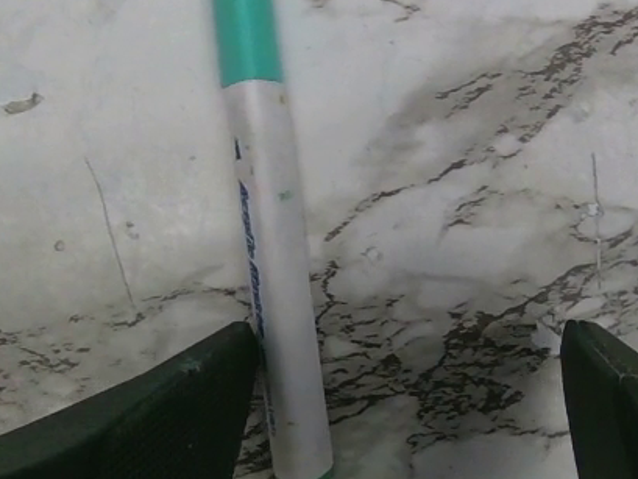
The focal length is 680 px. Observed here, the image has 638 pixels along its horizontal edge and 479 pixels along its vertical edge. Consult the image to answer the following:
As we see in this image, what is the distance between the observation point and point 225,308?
157 mm

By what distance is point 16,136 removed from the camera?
157 mm

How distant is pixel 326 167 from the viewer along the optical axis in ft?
0.504

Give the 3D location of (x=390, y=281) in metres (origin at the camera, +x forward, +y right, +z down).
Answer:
(0.154, 0.017, 0.010)

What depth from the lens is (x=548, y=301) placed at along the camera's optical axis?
0.153 metres

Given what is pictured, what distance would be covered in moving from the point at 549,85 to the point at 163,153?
8.8 centimetres

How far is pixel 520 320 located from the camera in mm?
153

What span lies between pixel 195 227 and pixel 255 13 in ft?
0.156

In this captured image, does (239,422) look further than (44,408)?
No

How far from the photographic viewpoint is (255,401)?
0.159 metres

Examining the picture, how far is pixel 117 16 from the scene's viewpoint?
154mm

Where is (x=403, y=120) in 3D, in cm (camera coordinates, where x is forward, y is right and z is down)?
(15.2, 1.9, -2.7)

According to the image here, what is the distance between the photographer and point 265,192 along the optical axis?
0.150 meters

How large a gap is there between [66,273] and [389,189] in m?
0.073

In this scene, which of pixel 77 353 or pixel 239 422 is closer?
pixel 239 422

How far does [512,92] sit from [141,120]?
82 millimetres

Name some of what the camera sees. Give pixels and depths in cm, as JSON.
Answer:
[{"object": "white pen", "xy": [270, 245], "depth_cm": 15.1}, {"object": "teal cap", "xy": [242, 8], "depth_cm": 14.7}]
